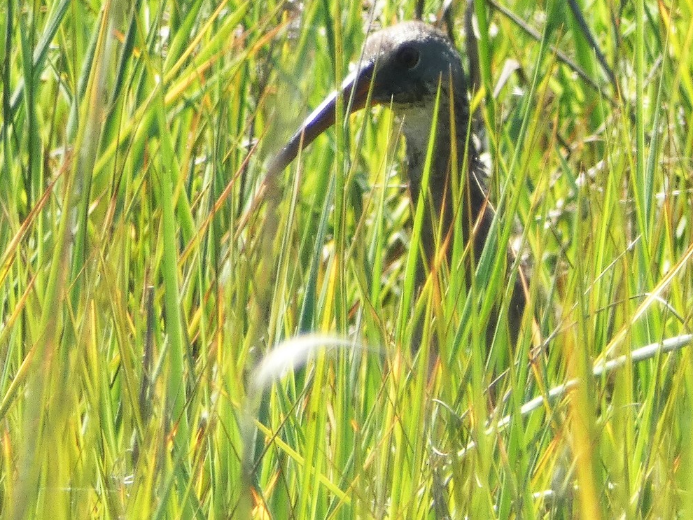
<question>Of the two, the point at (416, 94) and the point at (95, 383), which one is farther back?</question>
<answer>The point at (416, 94).</answer>
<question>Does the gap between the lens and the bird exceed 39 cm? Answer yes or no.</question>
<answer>Yes.</answer>
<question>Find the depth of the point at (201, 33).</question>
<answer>Approximately 59.2 cm.</answer>
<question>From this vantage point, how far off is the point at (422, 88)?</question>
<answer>Approximately 67.4 cm.</answer>
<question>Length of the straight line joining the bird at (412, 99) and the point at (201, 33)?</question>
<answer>Approximately 11.1 cm.</answer>
